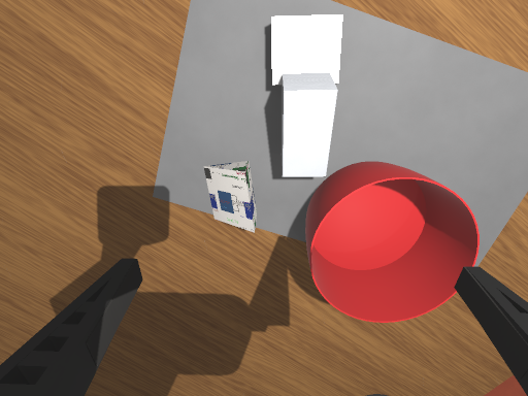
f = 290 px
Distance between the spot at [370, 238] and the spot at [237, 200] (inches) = 6.5 in
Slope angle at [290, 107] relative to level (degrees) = 20°
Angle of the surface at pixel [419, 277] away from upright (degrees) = 3°
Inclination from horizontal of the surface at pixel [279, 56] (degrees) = 0°
